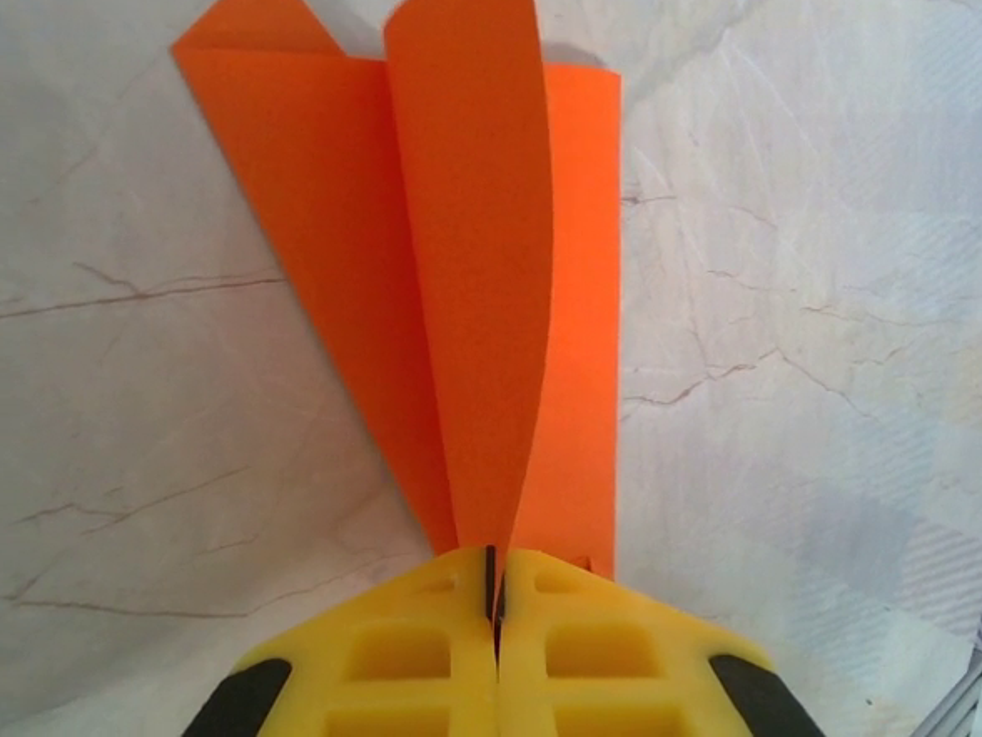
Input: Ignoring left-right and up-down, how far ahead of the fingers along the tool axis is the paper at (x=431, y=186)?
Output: 0.024 meters
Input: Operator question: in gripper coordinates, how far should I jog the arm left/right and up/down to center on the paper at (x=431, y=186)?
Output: 0.009 meters to the left / 0.051 meters up
